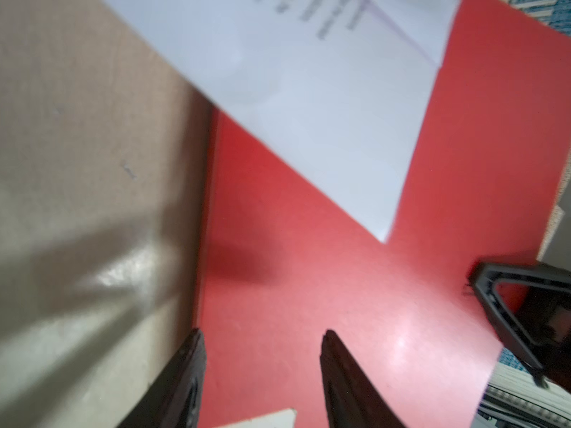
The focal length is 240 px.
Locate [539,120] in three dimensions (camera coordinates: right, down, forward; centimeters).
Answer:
(16.2, -5.6, 16.3)

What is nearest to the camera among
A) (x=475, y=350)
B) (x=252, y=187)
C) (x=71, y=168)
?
(x=71, y=168)

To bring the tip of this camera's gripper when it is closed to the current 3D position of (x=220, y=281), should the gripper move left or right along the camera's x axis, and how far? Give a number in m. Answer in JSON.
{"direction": "left", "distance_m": 0.022}

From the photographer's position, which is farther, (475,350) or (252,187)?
(475,350)

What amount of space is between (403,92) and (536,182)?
5.15 inches

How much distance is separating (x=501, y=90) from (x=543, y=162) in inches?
2.55

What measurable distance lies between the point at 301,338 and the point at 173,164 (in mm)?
102

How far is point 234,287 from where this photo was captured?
0.355 feet

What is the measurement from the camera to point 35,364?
0.065 metres

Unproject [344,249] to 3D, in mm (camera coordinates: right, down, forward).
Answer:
(30, 17, 126)

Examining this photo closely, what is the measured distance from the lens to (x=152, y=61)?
0.242ft

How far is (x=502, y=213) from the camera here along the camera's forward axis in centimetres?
17.0

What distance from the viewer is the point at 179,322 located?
114mm

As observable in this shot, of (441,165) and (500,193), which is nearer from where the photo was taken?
(441,165)

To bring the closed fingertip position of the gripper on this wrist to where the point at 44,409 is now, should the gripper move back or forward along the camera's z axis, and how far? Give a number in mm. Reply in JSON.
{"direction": "back", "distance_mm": 25}

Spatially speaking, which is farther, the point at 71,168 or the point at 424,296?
the point at 424,296

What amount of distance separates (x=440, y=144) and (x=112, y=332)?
176 millimetres

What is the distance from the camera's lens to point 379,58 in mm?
109

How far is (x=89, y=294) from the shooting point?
0.244 feet

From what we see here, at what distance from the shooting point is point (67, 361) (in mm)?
73

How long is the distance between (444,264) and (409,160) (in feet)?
0.234

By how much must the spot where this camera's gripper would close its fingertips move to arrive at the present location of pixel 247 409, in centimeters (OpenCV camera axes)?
(-1.3, 4.7, 3.1)

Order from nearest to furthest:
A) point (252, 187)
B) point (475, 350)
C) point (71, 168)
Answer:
1. point (71, 168)
2. point (252, 187)
3. point (475, 350)

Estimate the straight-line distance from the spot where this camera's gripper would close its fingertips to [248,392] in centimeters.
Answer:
4.8

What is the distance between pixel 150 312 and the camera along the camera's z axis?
0.320 ft

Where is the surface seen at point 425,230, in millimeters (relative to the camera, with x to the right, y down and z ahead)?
(81, 9, 146)

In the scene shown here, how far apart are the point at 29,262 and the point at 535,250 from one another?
28.6cm
